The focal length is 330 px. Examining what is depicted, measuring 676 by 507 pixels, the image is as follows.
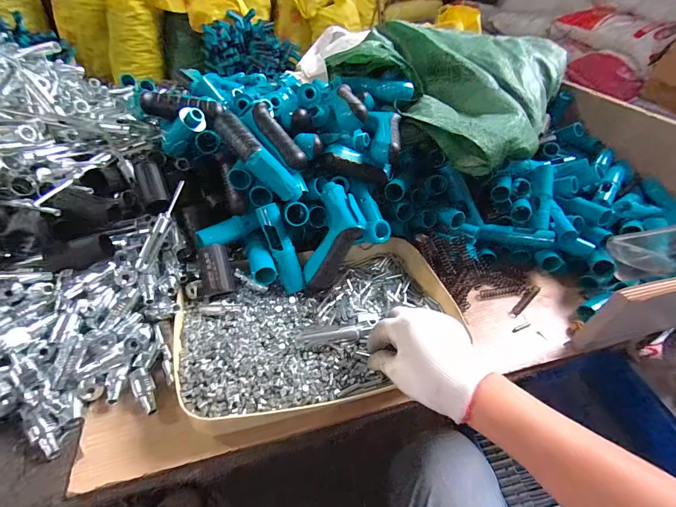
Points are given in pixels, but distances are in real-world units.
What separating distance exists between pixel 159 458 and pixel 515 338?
1.446 ft

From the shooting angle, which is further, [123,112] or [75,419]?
[123,112]

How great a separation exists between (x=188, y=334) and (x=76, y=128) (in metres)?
0.370

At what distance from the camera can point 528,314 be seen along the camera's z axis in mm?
490

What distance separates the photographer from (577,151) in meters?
0.743

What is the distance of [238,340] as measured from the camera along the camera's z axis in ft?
1.213

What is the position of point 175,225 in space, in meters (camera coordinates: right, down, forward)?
(-0.212, -0.037, 0.435)

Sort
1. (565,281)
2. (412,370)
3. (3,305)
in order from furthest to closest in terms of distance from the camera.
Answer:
(565,281)
(3,305)
(412,370)

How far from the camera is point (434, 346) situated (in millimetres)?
303

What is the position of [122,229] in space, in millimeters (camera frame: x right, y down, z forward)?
(-272, -30, 421)

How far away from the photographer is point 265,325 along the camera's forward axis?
39.6 cm

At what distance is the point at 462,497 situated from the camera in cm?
42.2

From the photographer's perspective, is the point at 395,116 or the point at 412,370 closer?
the point at 412,370

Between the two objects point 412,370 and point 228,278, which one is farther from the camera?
point 228,278

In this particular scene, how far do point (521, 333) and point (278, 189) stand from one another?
384 mm

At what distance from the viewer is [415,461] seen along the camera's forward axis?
477 millimetres

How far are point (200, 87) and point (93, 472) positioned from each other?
0.763m

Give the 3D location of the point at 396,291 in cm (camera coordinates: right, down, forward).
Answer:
(8.5, 5.4, 48.5)

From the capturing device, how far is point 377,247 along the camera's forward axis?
537 mm

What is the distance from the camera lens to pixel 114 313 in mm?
374

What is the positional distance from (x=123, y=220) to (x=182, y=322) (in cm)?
15.7

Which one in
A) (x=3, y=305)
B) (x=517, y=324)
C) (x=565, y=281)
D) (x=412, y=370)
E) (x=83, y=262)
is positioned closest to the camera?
(x=412, y=370)

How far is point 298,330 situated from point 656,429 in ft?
1.825
